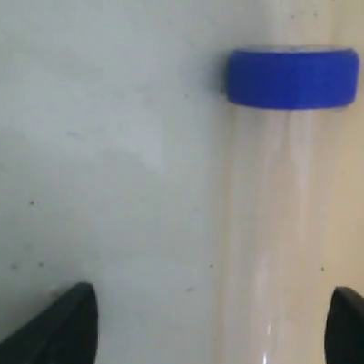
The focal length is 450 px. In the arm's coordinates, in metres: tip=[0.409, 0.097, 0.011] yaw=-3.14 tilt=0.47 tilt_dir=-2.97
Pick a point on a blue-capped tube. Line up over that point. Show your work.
Blue-capped tube: at (266, 255)
Going straight down, the gripper lands at: (191, 291)
Offset right in the picture ≈ 0.025 m
Offset up in the picture ≈ 0.009 m
Picture right, in the arm's axes = (cos(yaw), sin(yaw)) = (cos(-3.14), sin(-3.14)) = (-1.000, -0.002)
Picture up, in the arm's axes = (-sin(yaw), cos(yaw)) = (0.002, -1.000)
Move = offset right × picture right + offset up × picture up = 0.025 × (-1.000, -0.002) + 0.009 × (0.002, -1.000) = (-0.025, -0.009) m
Target = tip + move = (0.409, 0.097) + (-0.025, -0.009) = (0.384, 0.088) m
Length of the move = √((-0.025)² + (-0.009)²) = 0.027 m
Lined up before the move (within 0.02 m)? 0.027 ≥ 0.02, so no
